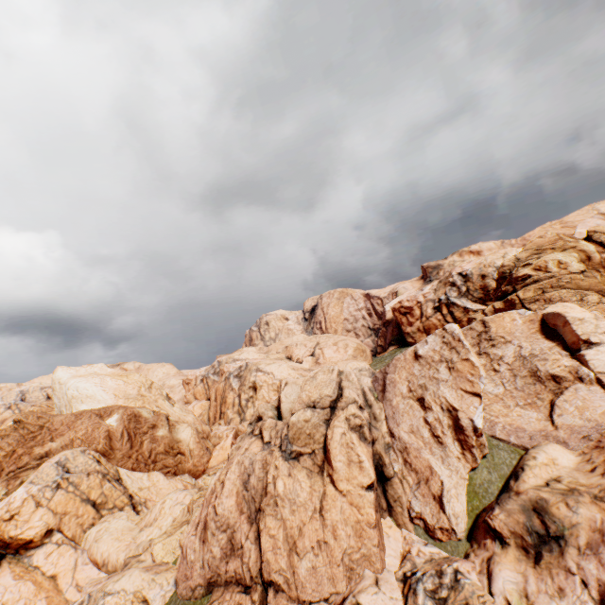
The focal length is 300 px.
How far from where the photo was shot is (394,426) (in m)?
14.9

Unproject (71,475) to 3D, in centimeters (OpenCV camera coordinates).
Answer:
(-2139, 1597, 2800)

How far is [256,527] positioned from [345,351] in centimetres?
6103

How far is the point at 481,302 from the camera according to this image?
60.9 meters

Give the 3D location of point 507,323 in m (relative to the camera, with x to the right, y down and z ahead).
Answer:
(10.67, 1.11, 15.77)

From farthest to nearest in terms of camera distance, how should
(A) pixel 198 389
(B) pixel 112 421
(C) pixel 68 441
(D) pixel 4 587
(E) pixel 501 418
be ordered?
(A) pixel 198 389 → (B) pixel 112 421 → (C) pixel 68 441 → (D) pixel 4 587 → (E) pixel 501 418

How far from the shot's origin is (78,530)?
2614 centimetres

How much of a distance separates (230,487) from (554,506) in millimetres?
13079

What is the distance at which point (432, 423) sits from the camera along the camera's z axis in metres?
13.7

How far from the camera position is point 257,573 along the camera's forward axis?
13398 millimetres

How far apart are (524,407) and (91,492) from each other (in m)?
35.7

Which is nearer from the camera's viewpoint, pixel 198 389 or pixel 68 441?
pixel 68 441

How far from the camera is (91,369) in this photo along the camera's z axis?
5034 centimetres

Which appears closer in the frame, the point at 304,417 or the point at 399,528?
the point at 399,528

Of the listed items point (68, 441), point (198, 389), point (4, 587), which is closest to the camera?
point (4, 587)

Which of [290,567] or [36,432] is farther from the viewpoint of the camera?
[36,432]

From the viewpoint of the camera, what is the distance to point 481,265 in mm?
62375

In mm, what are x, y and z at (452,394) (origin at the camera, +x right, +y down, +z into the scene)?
(6772, 4166, 13672)

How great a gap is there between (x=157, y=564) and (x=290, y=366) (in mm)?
47374

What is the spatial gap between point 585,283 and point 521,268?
2.90m

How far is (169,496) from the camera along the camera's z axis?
1053 inches

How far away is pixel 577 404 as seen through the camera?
12203 millimetres

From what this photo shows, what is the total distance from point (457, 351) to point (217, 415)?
60.8 m
